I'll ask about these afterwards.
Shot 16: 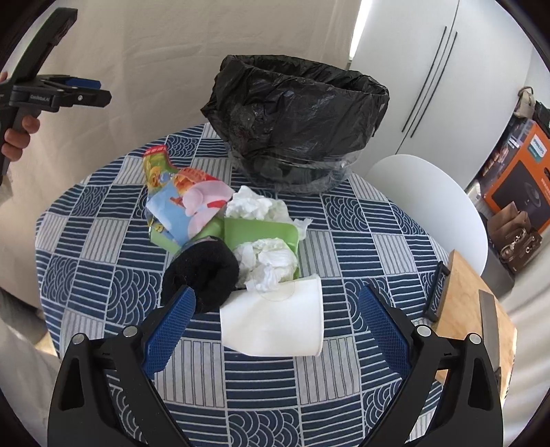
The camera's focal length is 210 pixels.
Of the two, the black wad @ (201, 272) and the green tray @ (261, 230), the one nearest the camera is the black wad.
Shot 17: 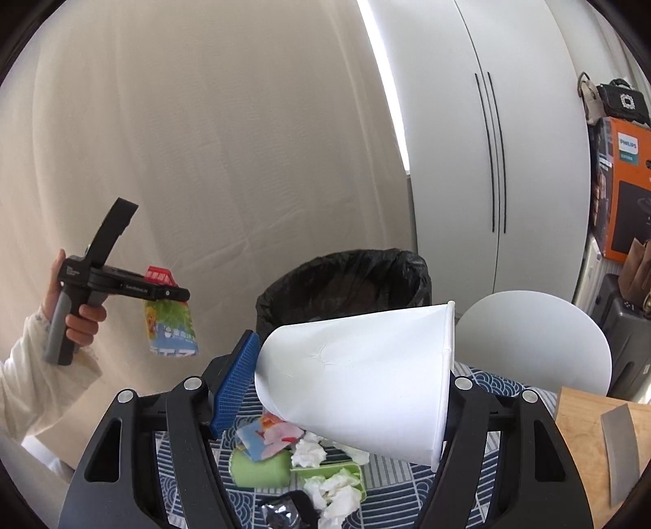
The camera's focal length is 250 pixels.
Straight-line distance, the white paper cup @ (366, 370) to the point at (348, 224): 0.91m.
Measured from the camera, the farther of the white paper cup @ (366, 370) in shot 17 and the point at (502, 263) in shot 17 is the point at (502, 263) in shot 17.
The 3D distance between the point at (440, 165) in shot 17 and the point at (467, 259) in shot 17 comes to 0.52m.
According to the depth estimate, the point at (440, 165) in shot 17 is 1.10m from the camera.
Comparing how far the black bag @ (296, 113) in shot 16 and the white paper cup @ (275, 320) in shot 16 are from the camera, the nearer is the white paper cup.
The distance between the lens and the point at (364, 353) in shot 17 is 0.09m.
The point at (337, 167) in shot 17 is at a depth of 0.87m.
